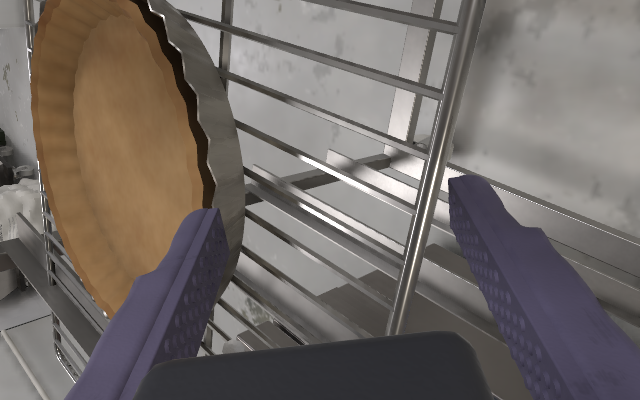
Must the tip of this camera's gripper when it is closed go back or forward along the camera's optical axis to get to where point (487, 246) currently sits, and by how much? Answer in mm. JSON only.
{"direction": "back", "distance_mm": 45}

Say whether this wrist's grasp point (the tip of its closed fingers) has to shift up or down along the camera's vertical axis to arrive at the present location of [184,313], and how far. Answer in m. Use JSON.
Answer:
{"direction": "down", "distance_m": 0.021}

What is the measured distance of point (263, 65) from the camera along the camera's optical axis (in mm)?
1515

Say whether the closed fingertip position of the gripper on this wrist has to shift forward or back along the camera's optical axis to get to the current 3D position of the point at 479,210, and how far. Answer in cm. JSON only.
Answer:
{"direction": "back", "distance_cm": 2.9}

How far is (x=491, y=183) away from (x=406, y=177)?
326 millimetres

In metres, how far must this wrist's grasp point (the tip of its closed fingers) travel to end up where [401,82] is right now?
0.058

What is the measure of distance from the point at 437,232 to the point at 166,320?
3.740ft

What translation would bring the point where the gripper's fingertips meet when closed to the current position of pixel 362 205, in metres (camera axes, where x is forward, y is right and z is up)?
(1.190, 0.103, -0.009)

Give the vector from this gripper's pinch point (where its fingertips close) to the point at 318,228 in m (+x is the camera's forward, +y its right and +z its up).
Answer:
(0.573, -0.007, -0.034)

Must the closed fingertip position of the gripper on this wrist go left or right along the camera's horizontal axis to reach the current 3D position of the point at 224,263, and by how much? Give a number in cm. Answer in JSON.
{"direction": "left", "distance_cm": 3.4}

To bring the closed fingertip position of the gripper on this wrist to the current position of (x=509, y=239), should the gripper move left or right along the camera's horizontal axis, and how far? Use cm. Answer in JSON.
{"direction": "right", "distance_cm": 3.9}

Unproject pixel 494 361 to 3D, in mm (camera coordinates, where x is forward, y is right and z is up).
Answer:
(849, 277, -256)

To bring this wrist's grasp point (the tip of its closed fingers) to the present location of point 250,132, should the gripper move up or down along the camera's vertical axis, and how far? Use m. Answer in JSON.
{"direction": "up", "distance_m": 0.038}

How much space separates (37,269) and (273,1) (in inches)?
42.08

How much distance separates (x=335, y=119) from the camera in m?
0.218

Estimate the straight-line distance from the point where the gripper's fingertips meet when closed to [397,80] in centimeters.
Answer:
5.9

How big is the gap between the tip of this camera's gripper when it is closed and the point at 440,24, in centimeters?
7.2

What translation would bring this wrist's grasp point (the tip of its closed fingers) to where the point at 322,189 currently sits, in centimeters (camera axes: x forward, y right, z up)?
(128.2, 0.2, 3.4)

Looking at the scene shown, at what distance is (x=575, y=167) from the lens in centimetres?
97.0

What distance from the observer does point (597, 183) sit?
94.9 cm
